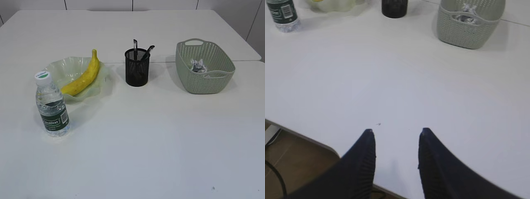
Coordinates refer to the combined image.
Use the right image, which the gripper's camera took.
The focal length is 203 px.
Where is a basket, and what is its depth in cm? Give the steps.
Position in the image: (467, 24)
Edge pixels: (437, 24), (497, 24)
Size in the image = 497 - 437 = 60 px
Real size ~ 14.1 cm
Depth = focal length * real size / size in the image = 203 * 14.1 / 60 = 47.7 cm
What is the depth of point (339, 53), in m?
0.502
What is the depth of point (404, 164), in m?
0.334
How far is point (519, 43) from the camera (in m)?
0.560
